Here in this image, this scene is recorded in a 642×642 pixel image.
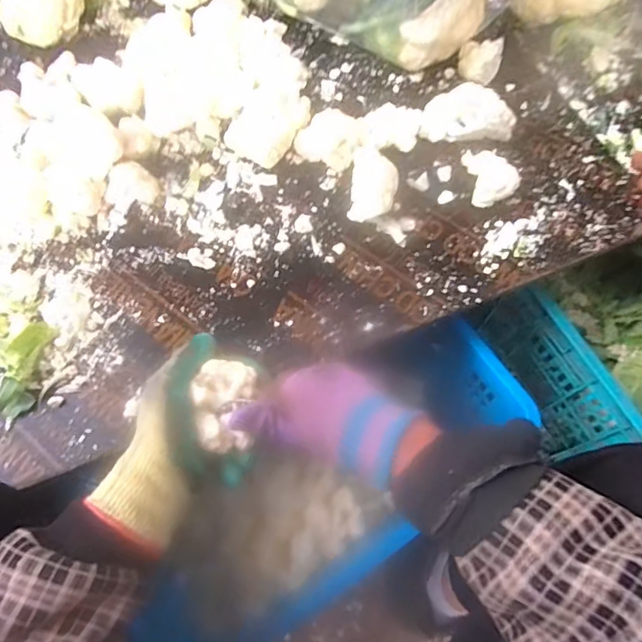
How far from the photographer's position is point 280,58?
0.684 m

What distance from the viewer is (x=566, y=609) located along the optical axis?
0.307m

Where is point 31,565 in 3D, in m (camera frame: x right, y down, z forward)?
(-0.186, 0.157, 0.322)

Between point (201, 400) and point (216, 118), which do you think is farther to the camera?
point (216, 118)

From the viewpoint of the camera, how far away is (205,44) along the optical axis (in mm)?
699

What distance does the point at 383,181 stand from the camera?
0.611 meters

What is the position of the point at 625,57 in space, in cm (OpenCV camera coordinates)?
(44.7, -38.7, 78.1)

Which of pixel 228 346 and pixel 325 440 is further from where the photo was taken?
pixel 228 346

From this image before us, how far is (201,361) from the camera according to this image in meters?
0.424

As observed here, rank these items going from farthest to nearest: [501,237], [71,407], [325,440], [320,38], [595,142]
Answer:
[320,38] → [595,142] → [501,237] → [71,407] → [325,440]

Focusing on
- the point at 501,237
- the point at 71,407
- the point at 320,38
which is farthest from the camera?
the point at 320,38

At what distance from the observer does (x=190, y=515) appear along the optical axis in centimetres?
71.0

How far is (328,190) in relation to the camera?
0.642m

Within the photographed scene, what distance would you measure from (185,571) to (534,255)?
60.1 cm

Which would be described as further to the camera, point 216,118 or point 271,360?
point 216,118

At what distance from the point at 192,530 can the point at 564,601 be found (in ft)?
1.730

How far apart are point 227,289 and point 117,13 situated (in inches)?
19.86

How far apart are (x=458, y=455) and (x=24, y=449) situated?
0.431 meters

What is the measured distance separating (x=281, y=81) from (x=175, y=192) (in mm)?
192

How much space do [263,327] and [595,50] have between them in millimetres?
640

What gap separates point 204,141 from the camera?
2.205ft

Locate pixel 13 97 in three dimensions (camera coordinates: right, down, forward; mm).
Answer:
(-394, -286, 652)

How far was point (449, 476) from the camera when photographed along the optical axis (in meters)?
0.347
